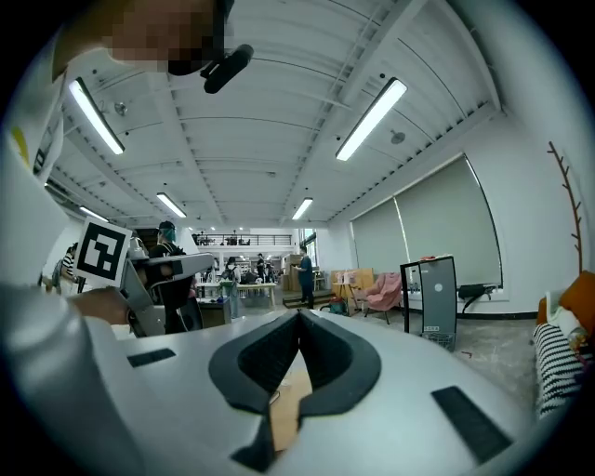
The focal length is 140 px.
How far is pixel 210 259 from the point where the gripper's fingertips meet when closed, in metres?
0.174

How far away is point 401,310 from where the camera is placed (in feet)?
8.034

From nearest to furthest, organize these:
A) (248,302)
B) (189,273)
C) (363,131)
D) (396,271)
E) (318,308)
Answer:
(189,273) < (363,131) < (396,271) < (318,308) < (248,302)

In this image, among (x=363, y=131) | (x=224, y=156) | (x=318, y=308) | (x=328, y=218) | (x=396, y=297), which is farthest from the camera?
(x=328, y=218)

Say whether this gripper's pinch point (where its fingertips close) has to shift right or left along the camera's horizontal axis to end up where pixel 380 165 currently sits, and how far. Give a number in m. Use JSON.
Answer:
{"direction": "right", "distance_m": 1.599}

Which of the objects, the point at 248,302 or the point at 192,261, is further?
the point at 248,302

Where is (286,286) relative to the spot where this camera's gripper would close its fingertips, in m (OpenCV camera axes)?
(-0.496, 1.946, 5.686)

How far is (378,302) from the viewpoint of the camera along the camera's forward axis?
2.266 metres

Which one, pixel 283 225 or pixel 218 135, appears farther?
pixel 283 225

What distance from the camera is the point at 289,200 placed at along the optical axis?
3.507 meters

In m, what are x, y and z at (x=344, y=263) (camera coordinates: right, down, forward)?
(1.525, 0.794, 4.530)

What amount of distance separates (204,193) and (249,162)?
1.368 metres

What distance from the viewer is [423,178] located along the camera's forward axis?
214.3 cm

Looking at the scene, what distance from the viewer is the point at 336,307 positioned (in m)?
2.843

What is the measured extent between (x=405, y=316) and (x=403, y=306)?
4.662 feet

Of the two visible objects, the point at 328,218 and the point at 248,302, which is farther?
the point at 328,218

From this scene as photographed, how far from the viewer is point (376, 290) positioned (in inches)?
106.70

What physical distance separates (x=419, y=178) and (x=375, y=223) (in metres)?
1.669

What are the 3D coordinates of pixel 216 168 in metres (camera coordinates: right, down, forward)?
(-1.475, -1.273, 2.152)

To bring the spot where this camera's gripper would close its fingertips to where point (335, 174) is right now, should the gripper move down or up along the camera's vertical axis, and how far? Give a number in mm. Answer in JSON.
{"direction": "up", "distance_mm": 1371}

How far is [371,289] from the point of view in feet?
8.931

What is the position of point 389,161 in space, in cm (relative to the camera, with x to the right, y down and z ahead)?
(171.5, -149.2, 220.0)

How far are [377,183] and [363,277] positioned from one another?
245.7 cm

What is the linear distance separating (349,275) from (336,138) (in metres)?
2.792

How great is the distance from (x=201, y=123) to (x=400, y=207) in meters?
3.948

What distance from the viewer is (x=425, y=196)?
85.82 inches

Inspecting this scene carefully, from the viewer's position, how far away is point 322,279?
554.4 centimetres
